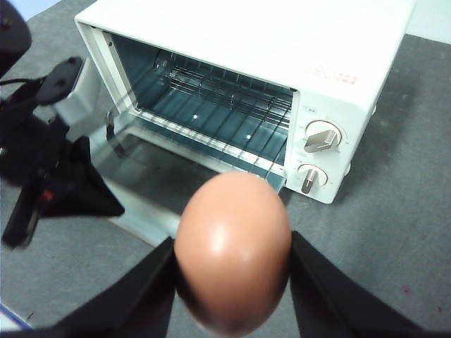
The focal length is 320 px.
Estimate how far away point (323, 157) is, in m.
0.35
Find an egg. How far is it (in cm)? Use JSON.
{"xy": [232, 246], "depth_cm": 9.3}
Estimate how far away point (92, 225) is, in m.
0.45
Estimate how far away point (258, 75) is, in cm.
30.9
